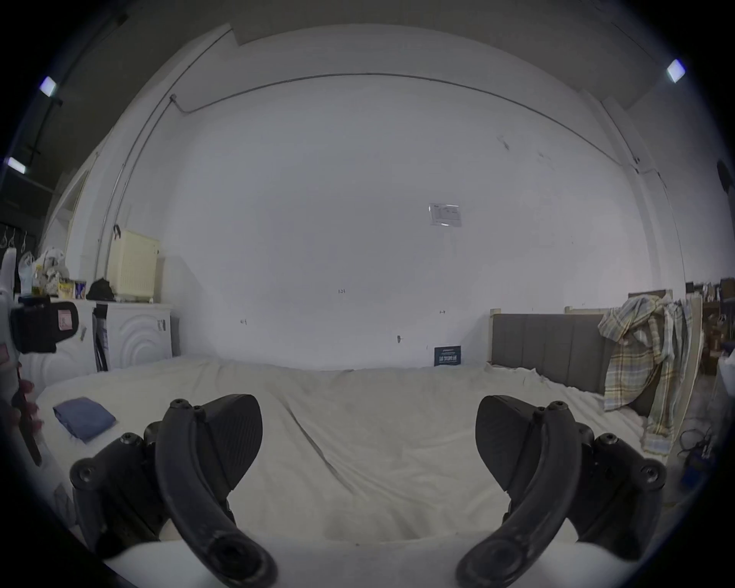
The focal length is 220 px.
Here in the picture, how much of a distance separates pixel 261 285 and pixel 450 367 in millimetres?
1232

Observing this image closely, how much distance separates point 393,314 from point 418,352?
277mm

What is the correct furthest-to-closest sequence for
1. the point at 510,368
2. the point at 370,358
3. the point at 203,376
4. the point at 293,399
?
1. the point at 370,358
2. the point at 510,368
3. the point at 203,376
4. the point at 293,399

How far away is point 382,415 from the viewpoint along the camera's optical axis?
61.6 centimetres

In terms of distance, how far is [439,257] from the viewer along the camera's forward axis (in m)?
1.305

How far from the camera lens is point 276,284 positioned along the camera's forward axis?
126.5cm

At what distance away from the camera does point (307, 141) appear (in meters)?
1.348

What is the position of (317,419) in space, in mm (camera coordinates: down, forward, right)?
(374, 571, -147)

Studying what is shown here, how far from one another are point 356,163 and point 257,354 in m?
1.431

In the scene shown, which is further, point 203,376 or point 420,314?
point 420,314

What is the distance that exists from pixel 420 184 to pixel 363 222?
0.497m

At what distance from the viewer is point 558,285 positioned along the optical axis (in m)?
1.323

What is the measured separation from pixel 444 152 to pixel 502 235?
0.769m

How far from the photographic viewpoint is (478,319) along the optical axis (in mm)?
1277

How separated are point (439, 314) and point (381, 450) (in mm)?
970

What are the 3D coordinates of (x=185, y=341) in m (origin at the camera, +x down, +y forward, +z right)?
(0.351, 1.221, -1.352)

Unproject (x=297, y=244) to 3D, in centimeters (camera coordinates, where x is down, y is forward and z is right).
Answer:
(-30.8, 128.7, -43.5)

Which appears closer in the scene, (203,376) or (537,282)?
(203,376)

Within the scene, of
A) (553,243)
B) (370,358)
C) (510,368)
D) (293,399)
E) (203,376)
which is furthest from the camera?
(553,243)

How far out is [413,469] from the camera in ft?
1.162

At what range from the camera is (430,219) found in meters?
1.324

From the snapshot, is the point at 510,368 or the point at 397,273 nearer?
the point at 510,368

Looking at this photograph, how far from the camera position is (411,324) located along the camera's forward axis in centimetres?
126.7
